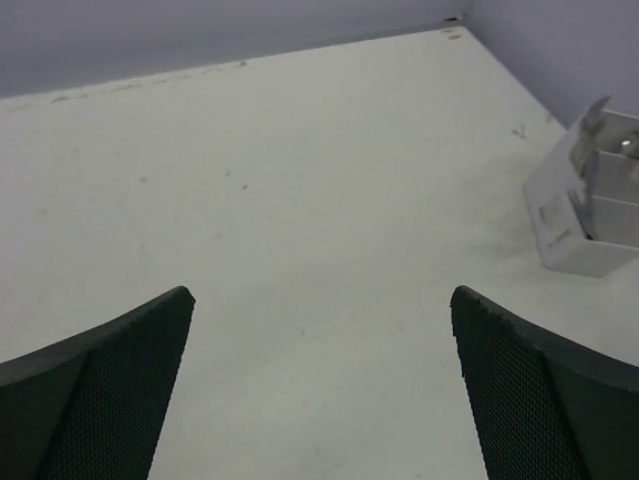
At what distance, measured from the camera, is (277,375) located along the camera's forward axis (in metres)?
0.391

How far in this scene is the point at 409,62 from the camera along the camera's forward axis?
689mm

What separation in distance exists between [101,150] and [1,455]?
475 mm

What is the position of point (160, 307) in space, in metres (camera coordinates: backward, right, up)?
(-0.129, -0.047, -0.020)

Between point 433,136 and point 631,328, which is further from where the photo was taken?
point 433,136

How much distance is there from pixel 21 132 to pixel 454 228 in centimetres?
49.9

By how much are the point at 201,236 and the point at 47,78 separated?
0.288 metres

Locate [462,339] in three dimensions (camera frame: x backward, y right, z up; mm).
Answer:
(-137, 46, -32)

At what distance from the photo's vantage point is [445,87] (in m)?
0.677

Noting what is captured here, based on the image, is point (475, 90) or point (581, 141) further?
point (475, 90)

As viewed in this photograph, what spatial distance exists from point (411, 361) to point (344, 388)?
74mm

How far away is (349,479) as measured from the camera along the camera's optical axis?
1.168 ft

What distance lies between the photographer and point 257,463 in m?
0.350

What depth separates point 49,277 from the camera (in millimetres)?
400

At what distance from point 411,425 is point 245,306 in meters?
0.191

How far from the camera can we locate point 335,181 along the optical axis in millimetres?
527

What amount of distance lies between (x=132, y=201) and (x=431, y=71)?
0.499 meters

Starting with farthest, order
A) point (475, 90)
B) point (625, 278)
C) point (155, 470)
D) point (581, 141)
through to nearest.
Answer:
point (475, 90) → point (625, 278) → point (581, 141) → point (155, 470)

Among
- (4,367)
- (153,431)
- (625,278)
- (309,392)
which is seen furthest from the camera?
(625,278)

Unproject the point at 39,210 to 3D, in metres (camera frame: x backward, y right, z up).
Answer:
(-0.433, -0.274, 0.029)

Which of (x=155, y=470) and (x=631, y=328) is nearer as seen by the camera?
(x=155, y=470)

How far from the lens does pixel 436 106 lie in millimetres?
644

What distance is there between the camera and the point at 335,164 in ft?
1.778
